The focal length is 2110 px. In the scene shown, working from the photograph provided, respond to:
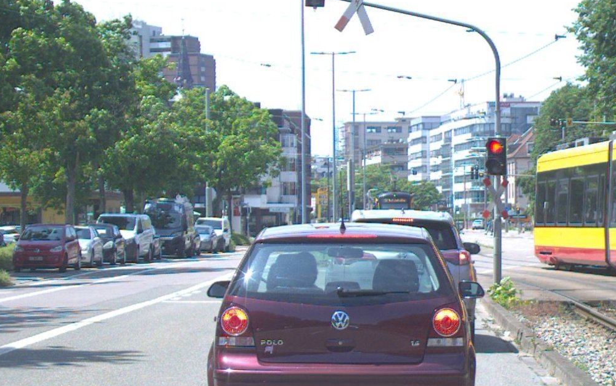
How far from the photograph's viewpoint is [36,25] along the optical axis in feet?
208

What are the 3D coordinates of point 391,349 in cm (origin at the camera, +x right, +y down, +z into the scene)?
(48, 90, 1214)

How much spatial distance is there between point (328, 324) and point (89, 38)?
5181 cm

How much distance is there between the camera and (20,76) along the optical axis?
59.7m

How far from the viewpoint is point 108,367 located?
21.1m

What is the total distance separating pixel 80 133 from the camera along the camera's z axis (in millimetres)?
74904

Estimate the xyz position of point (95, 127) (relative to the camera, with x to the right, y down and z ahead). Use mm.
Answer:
(-7501, -2295, 75212)

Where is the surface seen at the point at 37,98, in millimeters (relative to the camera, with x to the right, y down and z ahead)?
(-7899, -2732, 62297)

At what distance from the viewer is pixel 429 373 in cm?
1211

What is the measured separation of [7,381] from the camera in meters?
19.4

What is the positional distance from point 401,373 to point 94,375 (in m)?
8.73

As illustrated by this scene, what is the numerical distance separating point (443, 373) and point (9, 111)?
51207mm

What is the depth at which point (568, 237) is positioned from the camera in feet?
193

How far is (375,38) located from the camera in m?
41.9

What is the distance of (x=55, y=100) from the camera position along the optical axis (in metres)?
75.2
